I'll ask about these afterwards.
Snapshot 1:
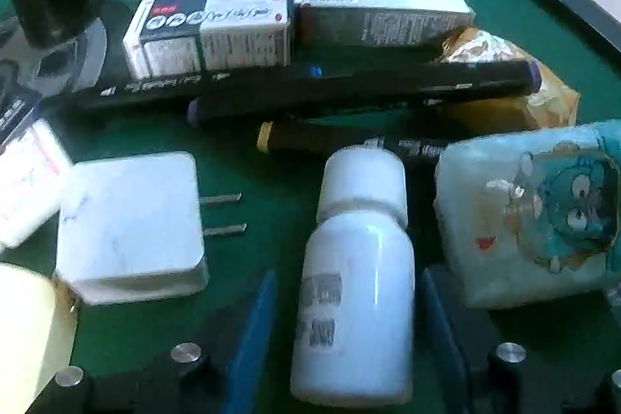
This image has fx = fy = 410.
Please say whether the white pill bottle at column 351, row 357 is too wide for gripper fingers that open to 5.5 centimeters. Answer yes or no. no
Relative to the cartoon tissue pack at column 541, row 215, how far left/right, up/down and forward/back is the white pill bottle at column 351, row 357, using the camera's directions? left by 6.0 centimeters, then down by 3.2 centimeters, then back by 2.4 centimeters
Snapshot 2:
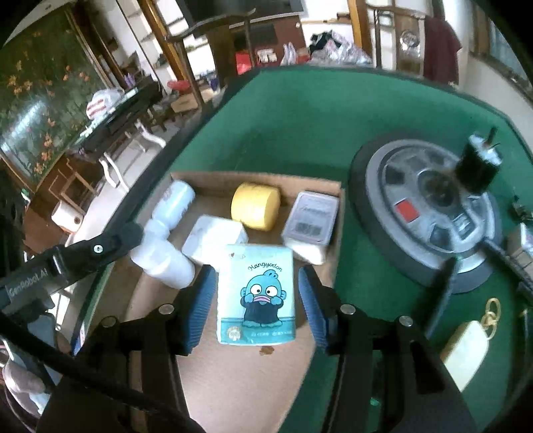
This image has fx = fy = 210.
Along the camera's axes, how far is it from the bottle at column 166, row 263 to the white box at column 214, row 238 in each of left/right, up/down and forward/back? right by 3.9 centimeters, then up by 2.1 centimeters, then forward by 2.0 centimeters
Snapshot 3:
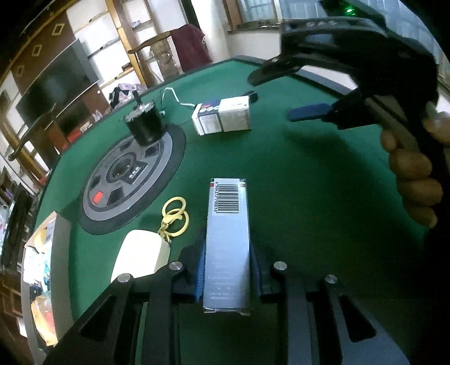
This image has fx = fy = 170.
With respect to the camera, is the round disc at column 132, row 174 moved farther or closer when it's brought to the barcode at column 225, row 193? closer
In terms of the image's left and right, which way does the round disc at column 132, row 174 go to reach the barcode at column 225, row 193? right
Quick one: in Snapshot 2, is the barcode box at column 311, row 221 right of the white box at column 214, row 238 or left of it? right
